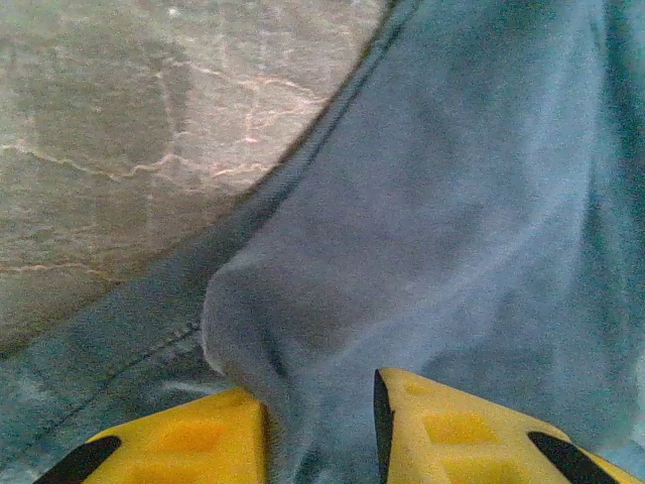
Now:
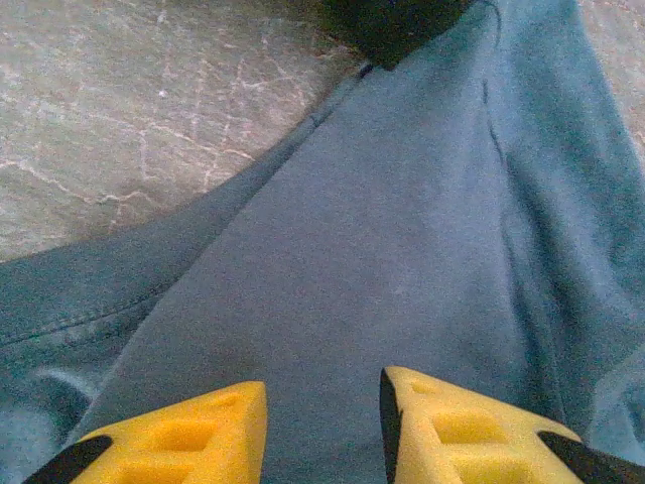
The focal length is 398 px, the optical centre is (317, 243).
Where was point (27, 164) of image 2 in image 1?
[27, 145]
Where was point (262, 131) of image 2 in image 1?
[308, 47]
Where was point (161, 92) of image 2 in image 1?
[172, 9]
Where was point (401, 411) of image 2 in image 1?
on the gripper
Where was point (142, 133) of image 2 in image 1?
[159, 76]
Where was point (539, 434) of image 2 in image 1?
on the gripper
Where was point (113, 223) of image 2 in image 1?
[150, 198]
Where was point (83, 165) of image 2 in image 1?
[96, 134]
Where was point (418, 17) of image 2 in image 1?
out of view
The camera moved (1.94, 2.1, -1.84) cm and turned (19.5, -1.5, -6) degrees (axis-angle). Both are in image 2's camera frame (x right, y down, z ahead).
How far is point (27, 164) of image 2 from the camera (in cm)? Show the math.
Match in image 1: (27, 145)
Lens distortion: small
With the camera's turn undone = (27, 145) rotated by (-19.5, 1.5, 6) degrees = (57, 255)
Parallax in y = 255 - 164 = 91 px
Pixels from centre = 255 - 243 = 12 px
Depth = (focal length * move down - pixels from centre * move ahead) / parallax = (398 * 2.1 - 12 * (-1.84)) / 91 = (835.8 - (-22.08)) / 91 = 857.88 / 91 = 9.4 cm
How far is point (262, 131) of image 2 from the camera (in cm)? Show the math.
Match in image 1: (308, 47)
Lens distortion: small
With the camera's turn undone = (308, 47) rotated by (-19.5, 1.5, 6) degrees = (331, 197)
Parallax in x = 331 - 262 = 69 px
Pixels from centre = 331 - 317 = 14 px
Depth = (focal length * move right - pixels from centre * move ahead) / parallax = (398 * 1.94 - 14 * (-1.84)) / 69 = (772.12 - (-25.76)) / 69 = 797.88 / 69 = 11.6 cm
